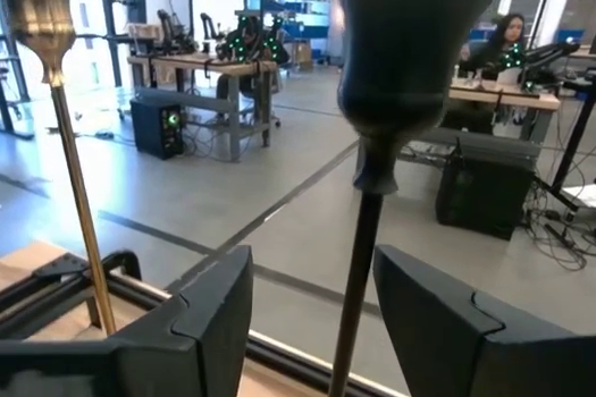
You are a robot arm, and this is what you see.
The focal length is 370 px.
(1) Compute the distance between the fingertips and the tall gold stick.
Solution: about 148mm
